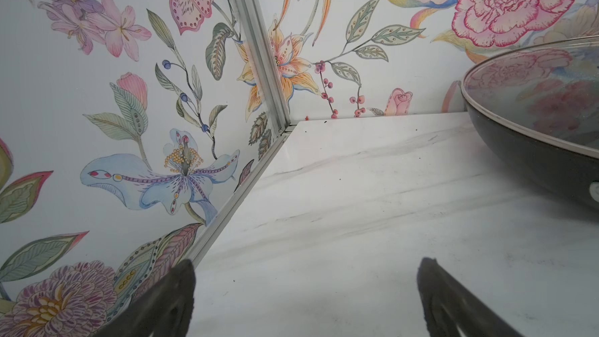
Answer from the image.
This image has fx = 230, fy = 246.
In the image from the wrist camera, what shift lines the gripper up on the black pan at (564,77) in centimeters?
right by 35.3 cm, up by 2.5 cm

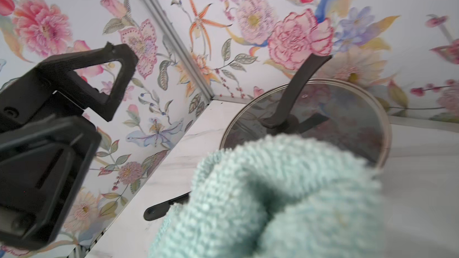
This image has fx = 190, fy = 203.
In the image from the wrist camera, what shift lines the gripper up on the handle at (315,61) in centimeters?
right by 16.6 cm, up by 6.2 cm

